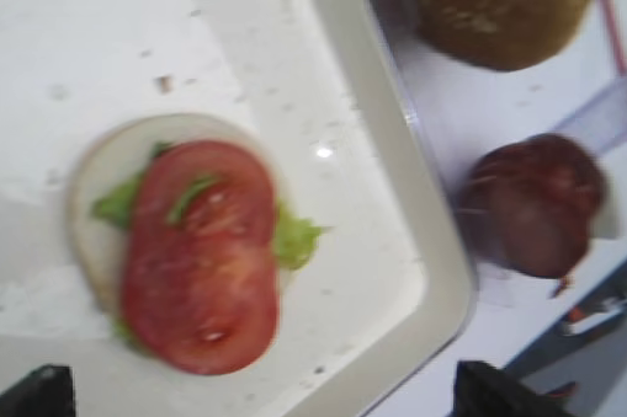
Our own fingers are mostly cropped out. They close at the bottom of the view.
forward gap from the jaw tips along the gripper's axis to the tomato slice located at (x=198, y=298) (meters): 0.10
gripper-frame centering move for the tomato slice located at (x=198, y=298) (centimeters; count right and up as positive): -2, -2
